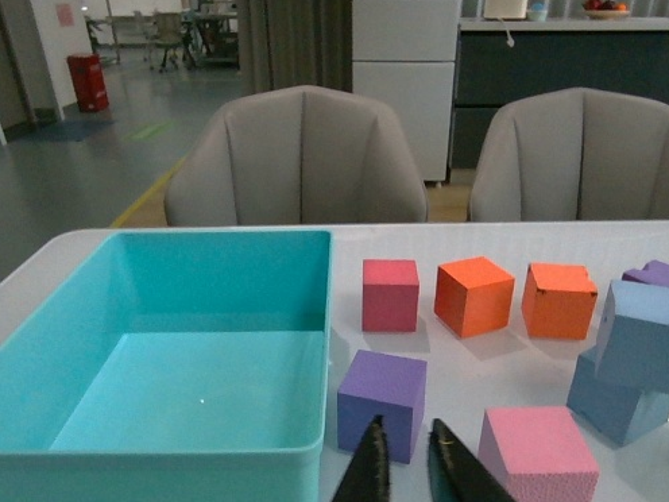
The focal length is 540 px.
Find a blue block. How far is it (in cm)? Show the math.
Position in the image: (623, 412)
Edge pixels: (575, 376), (657, 427)
Apparent span = sqrt((657 - 575)^2 + (427 - 376)^2) = 97 px
Physical span ≈ 7.6 cm
Depth = focal length * physical span / apparent span = 540 * 7.6 / 97 = 42.3 cm
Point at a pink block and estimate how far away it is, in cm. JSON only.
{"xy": [534, 448], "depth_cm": 34.7}
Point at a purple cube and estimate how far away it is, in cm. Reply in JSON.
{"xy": [385, 385], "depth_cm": 40.6}
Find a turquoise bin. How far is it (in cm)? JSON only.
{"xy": [147, 417], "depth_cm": 46.8}
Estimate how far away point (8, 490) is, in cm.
31.0
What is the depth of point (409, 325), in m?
0.57
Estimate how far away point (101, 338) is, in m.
0.53
